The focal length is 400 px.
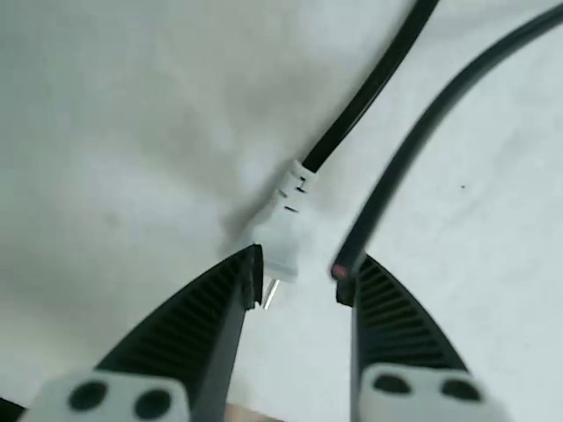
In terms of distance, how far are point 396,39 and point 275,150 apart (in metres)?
0.046

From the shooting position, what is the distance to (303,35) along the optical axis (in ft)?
0.352

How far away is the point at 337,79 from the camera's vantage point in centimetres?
11.3

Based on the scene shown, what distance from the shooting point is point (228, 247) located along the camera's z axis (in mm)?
146

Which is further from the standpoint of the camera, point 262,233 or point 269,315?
point 269,315

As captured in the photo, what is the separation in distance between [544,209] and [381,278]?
6.4 cm

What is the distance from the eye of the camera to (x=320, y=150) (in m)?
0.124

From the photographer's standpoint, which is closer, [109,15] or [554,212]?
[109,15]

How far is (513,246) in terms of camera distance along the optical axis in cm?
13.8

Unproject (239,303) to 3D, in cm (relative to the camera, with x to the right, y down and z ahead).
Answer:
(-1.1, 2.8, 11.5)

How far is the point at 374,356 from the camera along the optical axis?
8.5cm

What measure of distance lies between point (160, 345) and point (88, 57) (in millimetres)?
82

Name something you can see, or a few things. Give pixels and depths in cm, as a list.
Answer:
- white two-prong plug (281,239): 13.7 cm

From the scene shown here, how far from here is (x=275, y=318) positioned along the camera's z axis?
0.535ft

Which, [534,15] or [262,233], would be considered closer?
[534,15]

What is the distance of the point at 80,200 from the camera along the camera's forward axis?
0.455ft

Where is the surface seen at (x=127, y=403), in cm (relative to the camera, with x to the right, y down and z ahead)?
(-2.6, 3.4, 6.9)
